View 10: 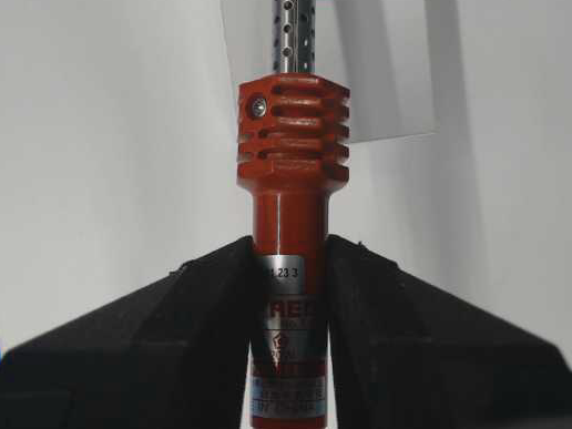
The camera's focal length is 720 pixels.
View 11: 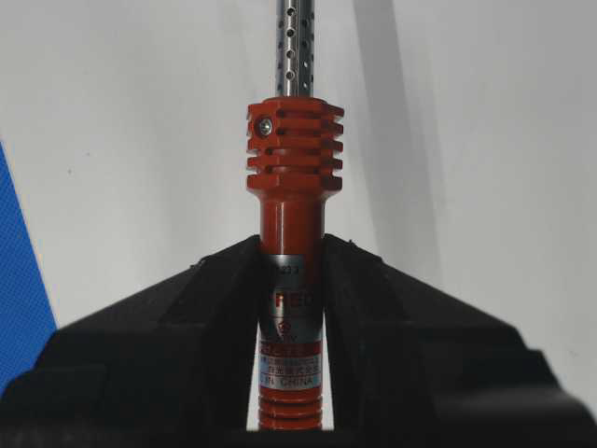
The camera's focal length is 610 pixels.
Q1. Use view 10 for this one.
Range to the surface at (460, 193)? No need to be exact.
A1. Roughly 22 cm.

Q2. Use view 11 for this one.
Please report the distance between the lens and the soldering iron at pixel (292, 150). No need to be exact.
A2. Roughly 15 cm.

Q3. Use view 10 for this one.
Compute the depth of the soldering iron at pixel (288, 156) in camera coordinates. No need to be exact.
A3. Roughly 15 cm.

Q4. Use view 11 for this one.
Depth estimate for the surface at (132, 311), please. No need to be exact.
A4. Roughly 9 cm.

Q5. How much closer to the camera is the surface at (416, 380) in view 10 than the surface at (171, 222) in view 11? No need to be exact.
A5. 14 cm.

